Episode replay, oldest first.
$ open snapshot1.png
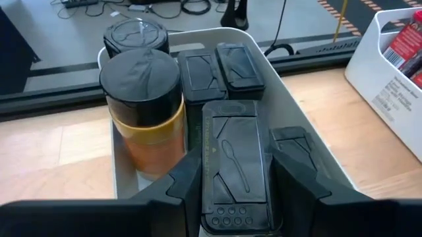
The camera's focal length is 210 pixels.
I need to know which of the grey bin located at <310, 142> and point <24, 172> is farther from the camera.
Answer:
point <24, 172>
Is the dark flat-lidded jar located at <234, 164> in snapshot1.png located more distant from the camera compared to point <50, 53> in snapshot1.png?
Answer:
no
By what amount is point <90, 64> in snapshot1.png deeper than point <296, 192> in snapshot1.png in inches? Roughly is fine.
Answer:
57 inches
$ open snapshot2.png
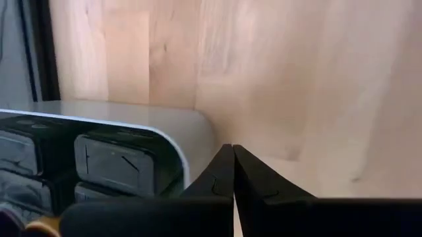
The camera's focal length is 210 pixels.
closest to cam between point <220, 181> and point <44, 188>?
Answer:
point <220, 181>
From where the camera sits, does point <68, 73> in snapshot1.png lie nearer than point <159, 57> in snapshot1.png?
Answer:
no
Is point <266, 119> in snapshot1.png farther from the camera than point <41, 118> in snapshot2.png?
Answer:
no
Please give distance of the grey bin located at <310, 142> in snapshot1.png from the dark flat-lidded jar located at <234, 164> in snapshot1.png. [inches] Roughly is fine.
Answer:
3 inches
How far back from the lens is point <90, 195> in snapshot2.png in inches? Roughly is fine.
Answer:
5 inches
